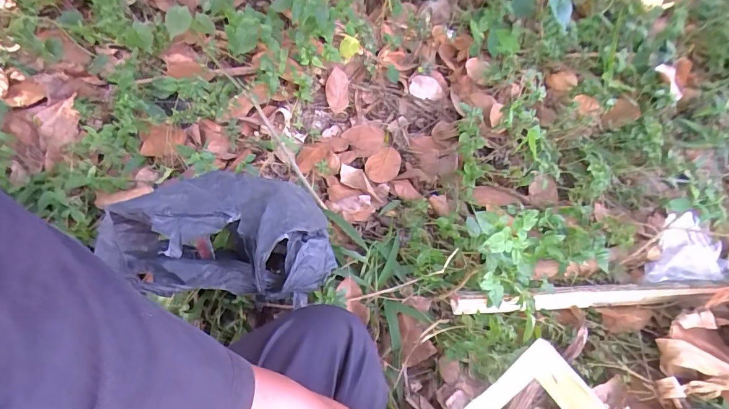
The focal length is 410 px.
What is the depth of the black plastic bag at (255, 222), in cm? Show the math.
Edges: (95, 241), (336, 261)
True size ≈ 31.4 cm
Size in pixels = √((336 − 95)² + (261 − 241)²) = 242 px
Depth = focal length × true size / size in pixels = 410 × 31.4 / 242 = 53.2 cm
